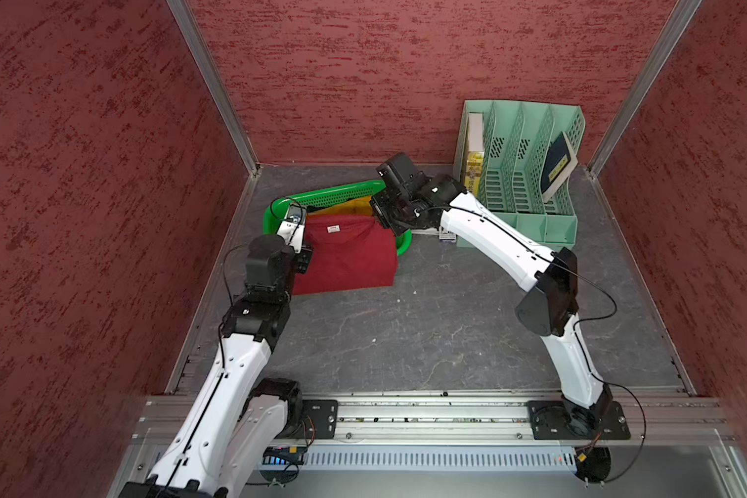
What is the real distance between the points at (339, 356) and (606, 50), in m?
1.03
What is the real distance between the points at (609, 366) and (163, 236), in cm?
106.9
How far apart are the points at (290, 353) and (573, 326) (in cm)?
62.5
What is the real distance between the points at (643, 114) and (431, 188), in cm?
79.5
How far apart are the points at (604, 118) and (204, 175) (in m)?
1.20
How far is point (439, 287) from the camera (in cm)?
95.1
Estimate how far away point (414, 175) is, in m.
0.65
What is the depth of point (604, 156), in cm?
122.1
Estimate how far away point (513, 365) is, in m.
0.83
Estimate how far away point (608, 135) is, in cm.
114.7
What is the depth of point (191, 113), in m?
0.92
